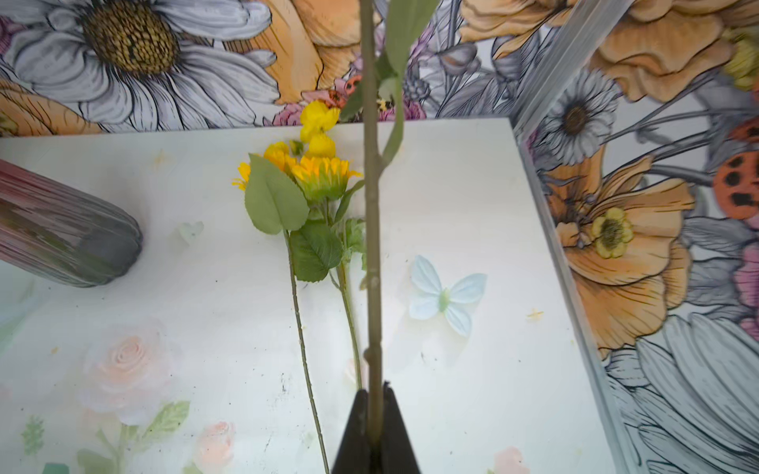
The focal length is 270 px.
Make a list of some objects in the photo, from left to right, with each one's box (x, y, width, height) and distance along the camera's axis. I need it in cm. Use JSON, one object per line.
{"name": "green leaf branch", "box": [245, 154, 85, 320], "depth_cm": 33.3}
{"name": "yellow flower", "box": [291, 157, 70, 44], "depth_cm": 34.5}
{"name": "yellow flower", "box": [300, 100, 40, 43], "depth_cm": 42.9}
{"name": "yellow flower", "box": [305, 133, 31, 25], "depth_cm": 39.9}
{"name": "yellow flower", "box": [591, 207, 42, 52], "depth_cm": 35.7}

